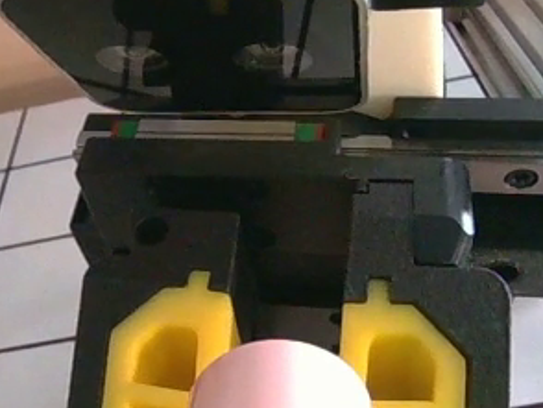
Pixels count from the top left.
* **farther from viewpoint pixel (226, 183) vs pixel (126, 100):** Pixel (226, 183).
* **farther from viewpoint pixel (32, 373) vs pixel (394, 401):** Pixel (32, 373).
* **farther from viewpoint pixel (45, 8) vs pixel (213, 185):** Pixel (213, 185).
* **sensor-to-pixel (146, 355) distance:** 12.0 cm.
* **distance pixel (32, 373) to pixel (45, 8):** 41.1 cm.
